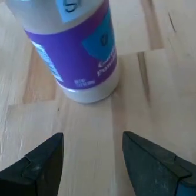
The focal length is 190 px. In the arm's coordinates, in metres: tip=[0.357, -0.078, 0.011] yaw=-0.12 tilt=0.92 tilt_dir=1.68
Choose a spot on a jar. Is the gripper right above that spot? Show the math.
Jar: at (72, 48)
Where the gripper would land: (97, 151)
Error right in the image ~ 0.001 m
Error up in the image ~ 0.036 m
Image right, in the arm's axes = (cos(yaw), sin(yaw)) = (cos(-0.12), sin(-0.12)) = (0.993, -0.120)
Image up, in the arm's axes = (-sin(yaw), cos(yaw)) = (0.120, 0.993)
Move = error right * image right + error up * image up = 0.001 * (0.993, -0.120) + 0.036 * (0.120, 0.993) = (0.005, 0.036) m
Goal = tip + move = (0.357, -0.078) + (0.005, 0.036) = (0.362, -0.042) m
Length of the move = sqrt(0.005**2 + 0.036**2) = 0.036 m
Lined up (within 0.02 m)? 0.036 >= 0.02, so no
